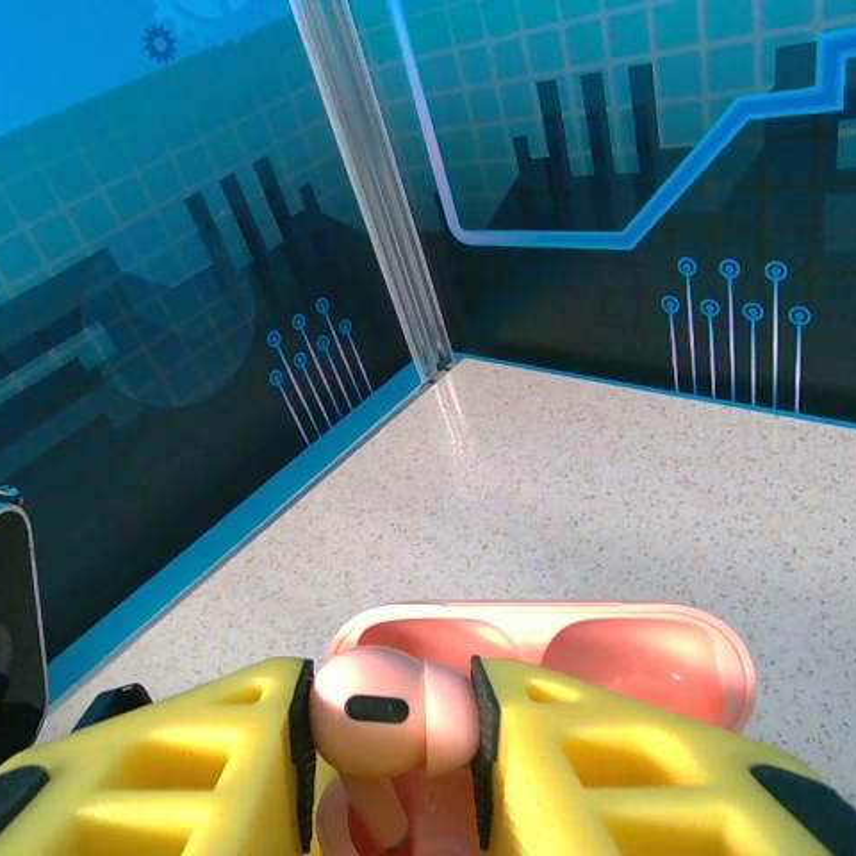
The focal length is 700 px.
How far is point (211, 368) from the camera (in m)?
0.724
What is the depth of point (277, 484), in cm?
78.5
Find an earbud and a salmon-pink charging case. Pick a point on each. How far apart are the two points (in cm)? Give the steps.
Earbud: pixel (393, 714), depth: about 8.1 cm
Salmon-pink charging case: pixel (674, 658), depth: about 9.9 cm
Difference across the image: about 4.0 cm
Depth difference = 9.9 - 8.1 = 1.8 cm
Distance = sqrt(difference across the image^2 + depth difference^2) = sqrt(4.0^2 + 1.8^2) = 4.4 cm
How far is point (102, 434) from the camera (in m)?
0.661
